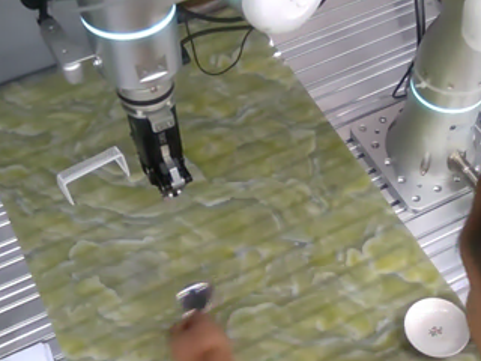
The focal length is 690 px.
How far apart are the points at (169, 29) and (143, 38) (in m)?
0.04
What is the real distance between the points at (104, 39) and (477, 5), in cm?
49.2
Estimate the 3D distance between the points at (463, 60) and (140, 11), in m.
0.52
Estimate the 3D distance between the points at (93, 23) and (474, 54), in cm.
56.0
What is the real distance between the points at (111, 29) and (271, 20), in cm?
16.8
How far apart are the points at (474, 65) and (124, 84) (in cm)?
53.5
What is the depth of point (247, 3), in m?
0.66
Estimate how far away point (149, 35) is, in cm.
72.9
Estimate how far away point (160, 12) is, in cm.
71.7
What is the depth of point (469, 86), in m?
1.07
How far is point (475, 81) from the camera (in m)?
1.06
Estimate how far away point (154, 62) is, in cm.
75.5
